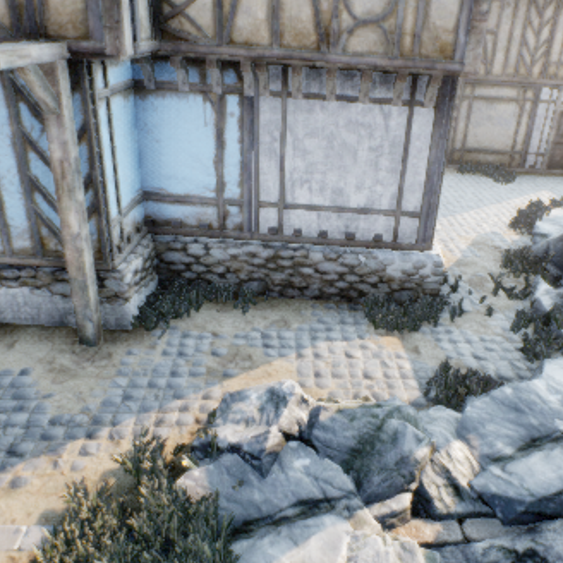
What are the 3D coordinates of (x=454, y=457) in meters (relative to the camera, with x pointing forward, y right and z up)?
(5.99, 1.95, -1.97)

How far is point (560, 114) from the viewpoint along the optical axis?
17.9m

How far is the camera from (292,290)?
9.79 metres

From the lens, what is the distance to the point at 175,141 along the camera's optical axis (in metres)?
9.04

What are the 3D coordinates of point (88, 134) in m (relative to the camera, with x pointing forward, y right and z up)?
(7.50, -2.50, 1.94)

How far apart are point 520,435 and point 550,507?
0.99 meters

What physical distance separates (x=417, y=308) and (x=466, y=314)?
37.7 inches

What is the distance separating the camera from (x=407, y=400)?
7301 mm

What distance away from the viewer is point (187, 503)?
17.2 ft

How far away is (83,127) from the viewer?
24.5 feet

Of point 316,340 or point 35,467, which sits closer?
point 35,467

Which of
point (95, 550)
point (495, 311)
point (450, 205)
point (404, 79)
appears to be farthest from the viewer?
point (450, 205)

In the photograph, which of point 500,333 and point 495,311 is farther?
point 495,311

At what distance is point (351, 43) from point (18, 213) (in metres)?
5.27

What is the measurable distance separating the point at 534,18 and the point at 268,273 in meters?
13.5

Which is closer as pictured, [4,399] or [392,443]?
[392,443]

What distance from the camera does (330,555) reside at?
16.0 feet

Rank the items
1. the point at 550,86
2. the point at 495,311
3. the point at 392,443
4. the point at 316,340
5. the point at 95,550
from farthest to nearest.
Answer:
the point at 550,86 > the point at 495,311 > the point at 316,340 > the point at 392,443 > the point at 95,550

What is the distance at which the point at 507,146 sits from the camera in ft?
60.4

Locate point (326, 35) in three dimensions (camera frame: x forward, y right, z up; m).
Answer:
(7.56, 0.67, 3.41)

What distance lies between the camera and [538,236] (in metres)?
12.3

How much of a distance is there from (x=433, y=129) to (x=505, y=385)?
4.08 meters

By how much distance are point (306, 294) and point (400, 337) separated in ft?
6.33
